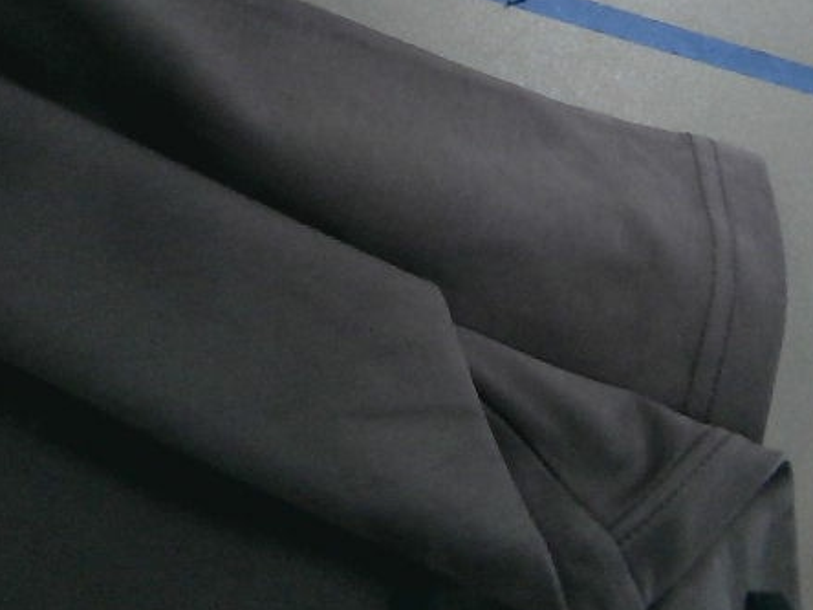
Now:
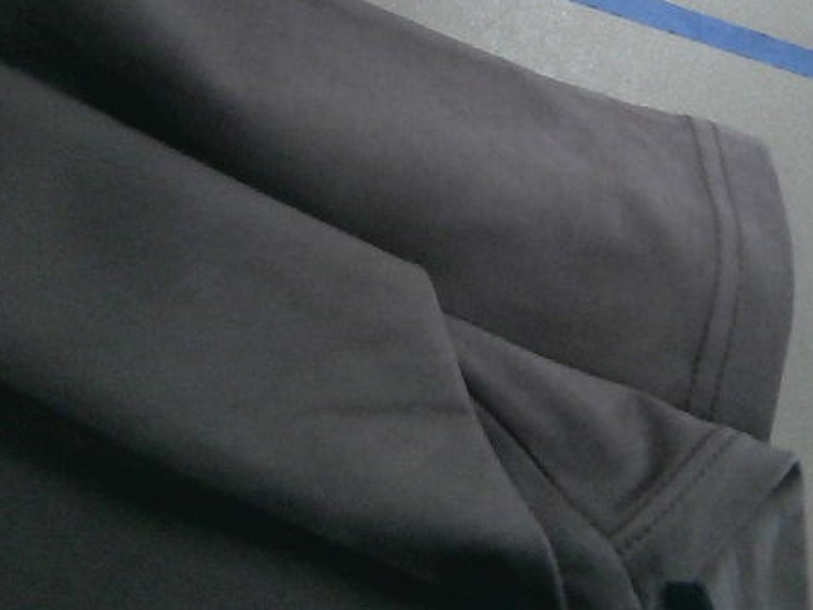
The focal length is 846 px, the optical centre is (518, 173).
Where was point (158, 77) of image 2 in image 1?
[195, 112]
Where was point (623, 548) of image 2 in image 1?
[622, 540]
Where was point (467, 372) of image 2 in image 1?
[478, 379]
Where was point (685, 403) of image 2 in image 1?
[683, 406]
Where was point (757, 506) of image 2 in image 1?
[750, 502]
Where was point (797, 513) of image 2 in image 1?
[787, 508]
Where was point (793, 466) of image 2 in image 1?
[783, 464]
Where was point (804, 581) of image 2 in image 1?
[796, 572]
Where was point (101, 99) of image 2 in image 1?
[145, 132]
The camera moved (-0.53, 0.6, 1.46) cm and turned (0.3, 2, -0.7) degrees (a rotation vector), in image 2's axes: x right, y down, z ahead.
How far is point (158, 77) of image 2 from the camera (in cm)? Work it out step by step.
In image 1: (195, 112)
Lens distortion: small
Corrected for the turn = (195, 112) rotated by (-0.3, -2, 0.7) degrees = (162, 111)
Parallax in y = 111 − 77 = 34 px
Pixels from centre = 111 − 173 = -62 px
Depth = (focal length × move down − pixels from centre × move ahead) ÷ parallax = (846 × 0.6 − (-62) × 1.46) ÷ 34 = (507.6 − (-90.52)) ÷ 34 = 598.12 ÷ 34 = 17.6 cm
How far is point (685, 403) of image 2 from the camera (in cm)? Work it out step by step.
In image 1: (683, 406)
Lens distortion: small
Corrected for the turn = (683, 406) rotated by (-0.3, -2, 0.7) degrees = (650, 411)
Parallax in x = 650 − 685 = -35 px
Pixels from centre = 650 − 518 = 132 px
Depth = (focal length × move right − pixels from centre × move ahead) ÷ parallax = (846 × (-0.53) − 132 × 1.46) ÷ (-35) = (-448.38 − 192.72) ÷ (-35) = -641.1 ÷ (-35) = 18.3 cm
